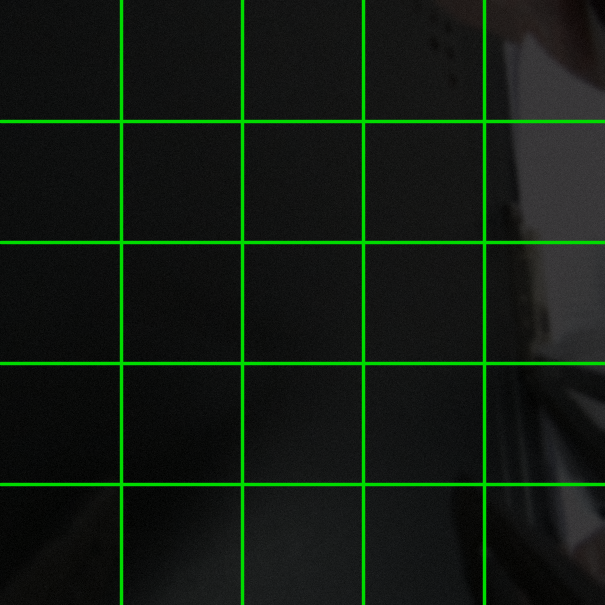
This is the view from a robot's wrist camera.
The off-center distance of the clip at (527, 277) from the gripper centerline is 15 cm to the right.
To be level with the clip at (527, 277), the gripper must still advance 13 cm.
